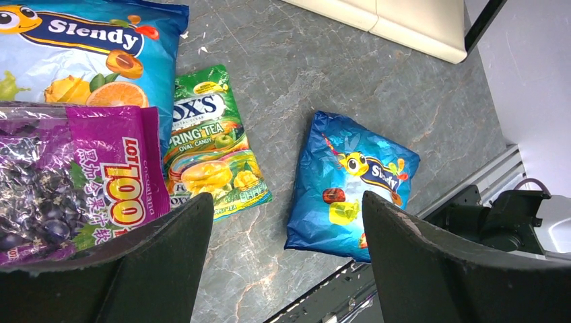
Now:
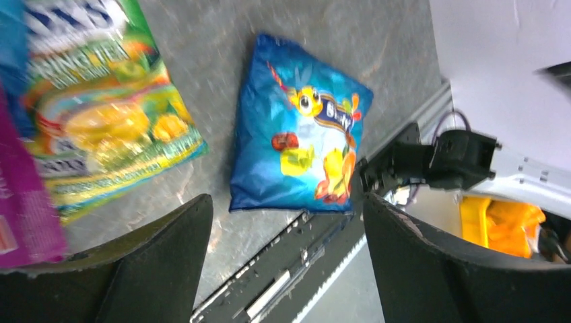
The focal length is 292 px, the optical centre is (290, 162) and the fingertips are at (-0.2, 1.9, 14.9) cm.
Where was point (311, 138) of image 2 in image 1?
[357, 194]
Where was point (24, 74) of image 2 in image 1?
[166, 143]
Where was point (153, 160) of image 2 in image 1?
[231, 202]
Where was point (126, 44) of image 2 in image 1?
[222, 122]
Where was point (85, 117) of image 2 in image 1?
[193, 170]
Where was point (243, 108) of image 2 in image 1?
[301, 167]
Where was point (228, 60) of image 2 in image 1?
[292, 131]
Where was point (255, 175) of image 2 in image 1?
[307, 221]
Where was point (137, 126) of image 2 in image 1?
[223, 177]
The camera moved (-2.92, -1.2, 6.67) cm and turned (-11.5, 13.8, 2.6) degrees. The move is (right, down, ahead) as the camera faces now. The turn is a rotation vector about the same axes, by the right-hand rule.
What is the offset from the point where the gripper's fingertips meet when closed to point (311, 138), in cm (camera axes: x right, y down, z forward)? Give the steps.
Match in image 1: (357, 194)
Lens distortion: small
Without the rotation = (357, 194) rotated by (11.5, -13.8, -2.6) degrees = (285, 133)
Parallax in x = 285 - 311 = -26 px
Pixels from centre = 285 - 290 = -5 px
Depth = (focal length × move right - pixels from centre × move ahead) / parallax = (292 × (-2.92) - (-5) × 6.67) / (-26) = (-852.64 - (-33.35)) / (-26) = -819.29 / (-26) = 31.5 cm
Right of the camera = (x - centre x) × depth / focal length = (311 - 290) × 31.5 / 292 = 2.3 cm
Down from the camera = (y - centre y) × depth / focal length = (138 - 162) × 31.5 / 292 = -2.6 cm
Offset = (right, down, depth) - fingertips = (2.3, -2.6, 31.5) - (-0.2, 1.9, 14.9) = (2.5, -4.5, 16.6) cm
Between the fingers? no
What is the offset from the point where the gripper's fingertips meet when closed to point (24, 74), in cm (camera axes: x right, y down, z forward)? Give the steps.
Match in image 1: (166, 143)
Lens distortion: small
Without the rotation = (166, 143) rotated by (11.5, -13.8, -2.6) degrees = (62, 83)
Parallax in x = 62 - 24 = 38 px
Pixels from centre = 62 - 290 = -228 px
Depth = (focal length × move right - pixels from centre × move ahead) / parallax = (292 × (-2.92) - (-228) × 6.67) / 38 = (-852.64 - (-1520.76)) / 38 = 668.12 / 38 = 17.6 cm
Right of the camera ≈ -16.2 cm
Down from the camera ≈ -5.4 cm
Offset = (right, down, depth) - fingertips = (-16.2, -5.4, 17.6) - (-0.2, 1.9, 14.9) = (-16.0, -7.3, 2.7) cm
Between the fingers? no
